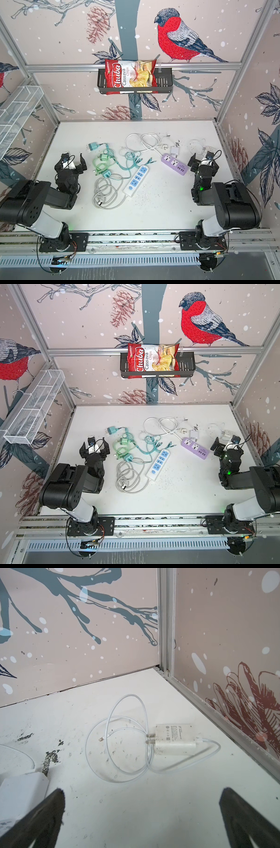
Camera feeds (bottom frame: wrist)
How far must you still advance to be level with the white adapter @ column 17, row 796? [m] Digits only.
0.061
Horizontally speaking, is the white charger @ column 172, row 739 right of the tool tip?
yes
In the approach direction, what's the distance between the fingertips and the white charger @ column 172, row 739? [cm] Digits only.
12.6
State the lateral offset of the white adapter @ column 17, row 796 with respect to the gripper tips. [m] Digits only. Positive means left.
0.148
